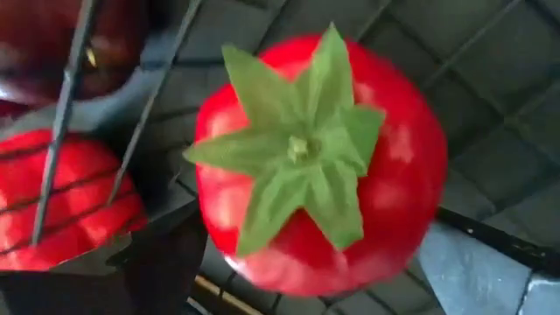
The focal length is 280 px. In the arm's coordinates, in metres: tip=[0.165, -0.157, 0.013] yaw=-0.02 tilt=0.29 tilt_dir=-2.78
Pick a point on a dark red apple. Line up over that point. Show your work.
Dark red apple: at (38, 21)
Spot straight below the gripper: (308, 209)
Gap right in the image ≈ -0.089 m
Gap up in the image ≈ 0.066 m
Image right, in the arm's axes = (cos(yaw), sin(yaw)) = (cos(-0.02), sin(-0.02)) = (1.000, -0.020)
Image up, in the arm's axes = (-sin(yaw), cos(yaw)) = (0.020, 1.000)
Move = gap right * image right + gap up * image up = -0.089 * (1.000, -0.020) + 0.066 * (0.020, 1.000) = (-0.088, 0.068) m
Goal = tip + move = (0.165, -0.157) + (-0.088, 0.068) = (0.077, -0.089) m
Distance to move = sqrt((-0.088)^2 + 0.068^2) = 0.111 m
Already lined up (within 0.02 m)? 0.111 >= 0.02, so no
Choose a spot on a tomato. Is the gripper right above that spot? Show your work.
Tomato: at (88, 221)
Spot straight below the gripper: (308, 209)
Gap right in the image ≈ -0.111 m
Gap up in the image ≈ -0.025 m
Image right, in the arm's axes = (cos(yaw), sin(yaw)) = (cos(-0.02), sin(-0.02)) = (1.000, -0.020)
Image up, in the arm's axes = (-sin(yaw), cos(yaw)) = (0.020, 1.000)
Move = gap right * image right + gap up * image up = -0.111 * (1.000, -0.020) + (-0.025) * (0.020, 1.000) = (-0.112, -0.023) m
Goal = tip + move = (0.165, -0.157) + (-0.112, -0.023) = (0.053, -0.180) m
Distance to move = sqrt((-0.112)^2 + (-0.023)^2) = 0.114 m
Lined up (within 0.02 m)? 0.114 >= 0.02, so no
